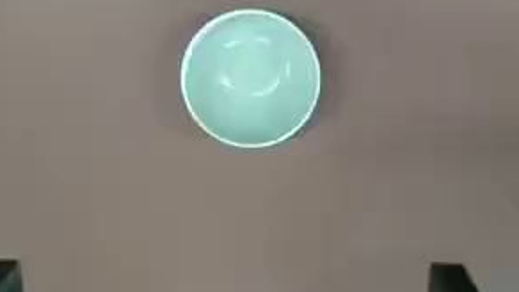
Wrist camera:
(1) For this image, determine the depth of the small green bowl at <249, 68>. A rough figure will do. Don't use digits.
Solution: sixty-three centimetres
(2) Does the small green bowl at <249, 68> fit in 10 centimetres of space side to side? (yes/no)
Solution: no
